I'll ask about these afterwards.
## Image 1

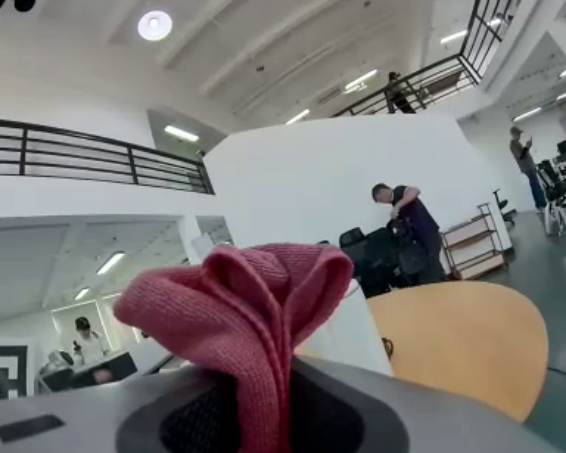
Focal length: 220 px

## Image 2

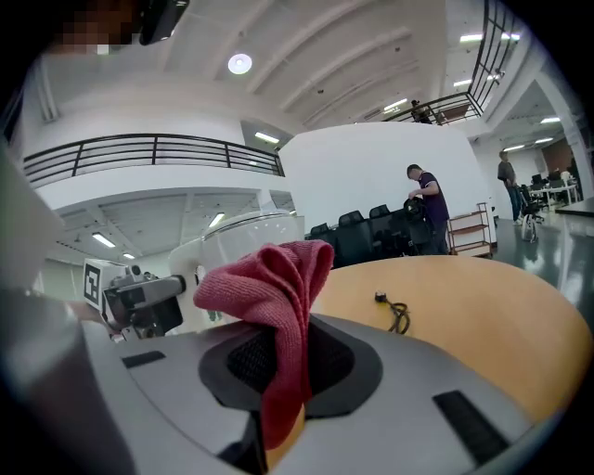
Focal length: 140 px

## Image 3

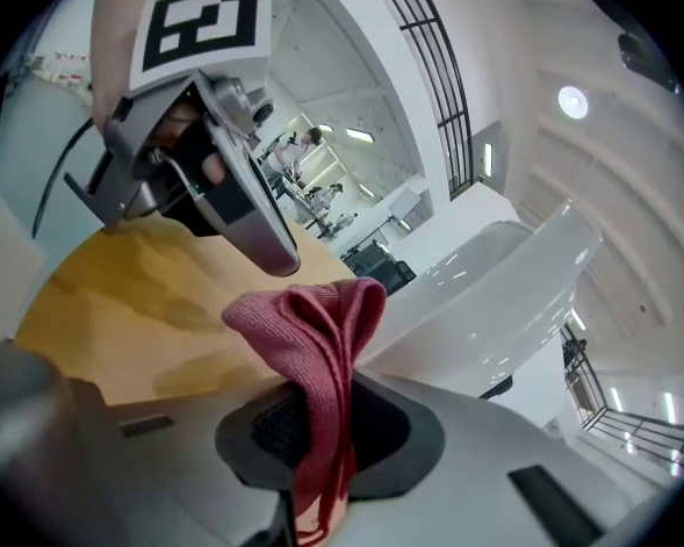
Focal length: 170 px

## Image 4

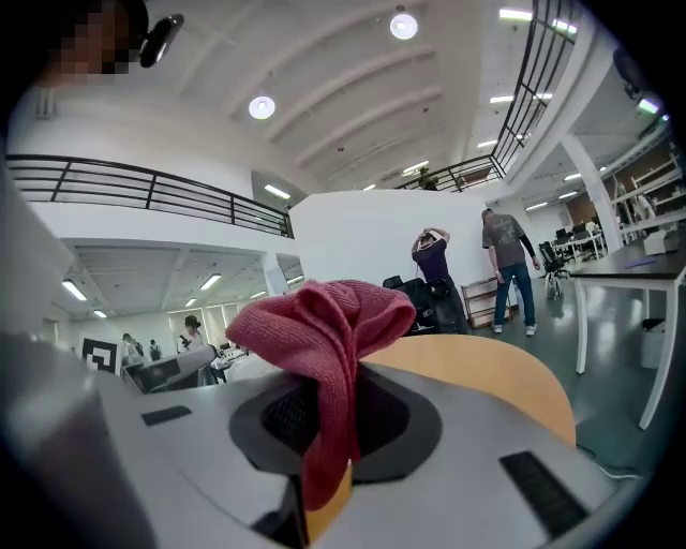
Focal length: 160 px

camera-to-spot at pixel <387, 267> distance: 2.86 m
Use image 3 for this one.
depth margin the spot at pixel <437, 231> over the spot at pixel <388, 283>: 0.72 m
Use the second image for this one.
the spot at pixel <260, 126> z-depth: 3.72 m
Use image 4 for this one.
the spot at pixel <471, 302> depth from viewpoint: 2.13 m
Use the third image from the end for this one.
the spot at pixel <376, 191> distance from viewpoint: 2.25 m
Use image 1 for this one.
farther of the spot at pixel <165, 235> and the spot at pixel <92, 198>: the spot at pixel <165, 235>
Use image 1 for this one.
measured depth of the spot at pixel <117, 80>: 3.15 m
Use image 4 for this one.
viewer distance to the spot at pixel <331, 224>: 3.34 m
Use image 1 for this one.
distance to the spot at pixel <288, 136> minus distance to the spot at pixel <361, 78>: -3.06 m
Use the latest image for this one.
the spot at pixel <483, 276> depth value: 2.12 m
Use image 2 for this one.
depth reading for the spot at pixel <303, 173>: 3.19 m
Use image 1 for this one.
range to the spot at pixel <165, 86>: 4.20 m
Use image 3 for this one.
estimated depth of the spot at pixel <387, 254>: 2.55 m
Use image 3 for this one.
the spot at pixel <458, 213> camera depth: 2.96 m
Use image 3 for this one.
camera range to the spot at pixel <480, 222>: 2.67 m
